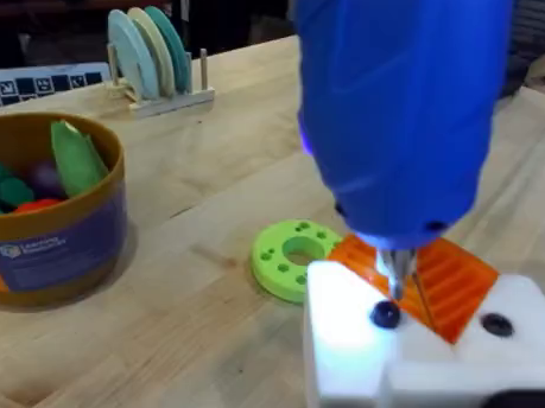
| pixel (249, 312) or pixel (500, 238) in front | pixel (249, 312) |
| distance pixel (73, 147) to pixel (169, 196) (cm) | 12.4 |
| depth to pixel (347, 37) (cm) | 9.0 |
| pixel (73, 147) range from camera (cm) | 34.8 |
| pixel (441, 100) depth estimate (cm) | 8.5 |
